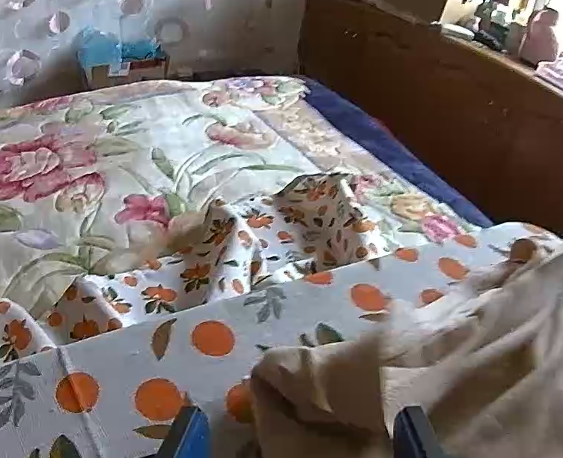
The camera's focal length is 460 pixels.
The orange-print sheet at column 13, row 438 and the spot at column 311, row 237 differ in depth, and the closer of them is the orange-print sheet at column 13, row 438.
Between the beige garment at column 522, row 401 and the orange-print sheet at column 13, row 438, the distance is 20.1 cm.
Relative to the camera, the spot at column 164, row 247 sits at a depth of 65.1 cm.
